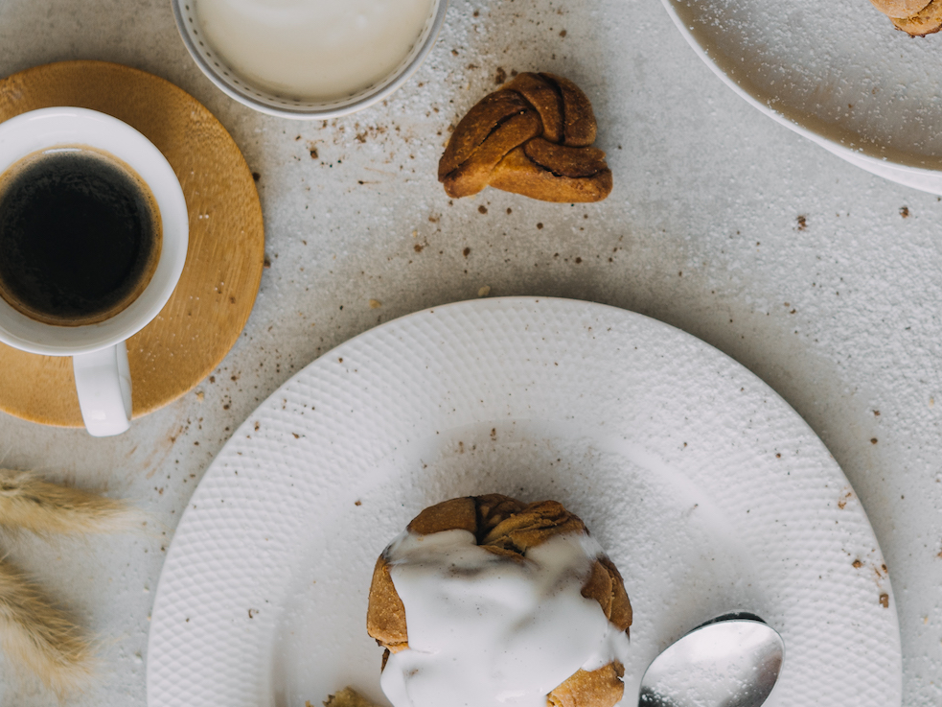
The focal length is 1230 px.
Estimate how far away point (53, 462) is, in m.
0.38
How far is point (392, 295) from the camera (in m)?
0.37
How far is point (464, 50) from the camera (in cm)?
36.8
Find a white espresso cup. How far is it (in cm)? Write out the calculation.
Pixel: (46, 332)
Edge pixels: (24, 114), (112, 431)
Size in the image = sqrt((112 - 24)^2 + (431 - 114)^2) = 329 px
Real size: about 9.1 cm
Depth = focal length * real size / size in the image = 1230 * 9.1 / 329 = 34.0 cm
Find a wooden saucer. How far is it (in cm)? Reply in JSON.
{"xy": [202, 271], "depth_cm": 36.3}
